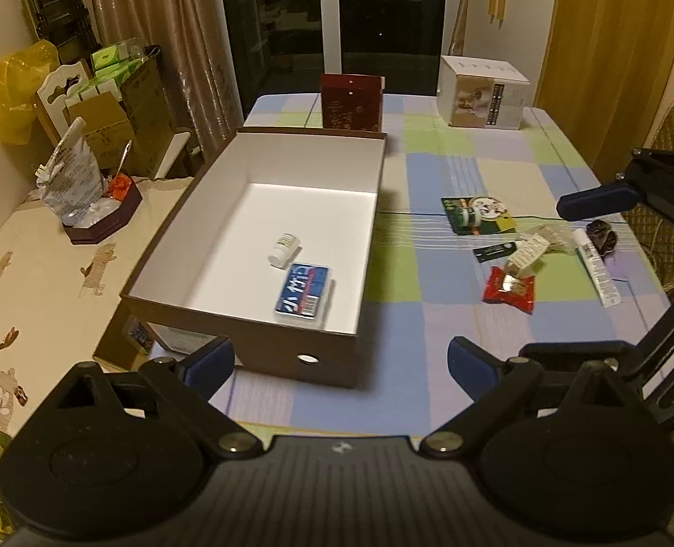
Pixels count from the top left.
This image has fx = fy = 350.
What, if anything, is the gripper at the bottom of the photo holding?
Nothing.

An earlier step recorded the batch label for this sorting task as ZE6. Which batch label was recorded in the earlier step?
The recorded batch label was ZE6.

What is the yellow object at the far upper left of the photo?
It is a yellow plastic bag.

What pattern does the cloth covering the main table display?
The cloth displays a pattern of checks in blue, green and pale tones.

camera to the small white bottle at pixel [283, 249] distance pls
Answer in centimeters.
That's 47.8 cm.

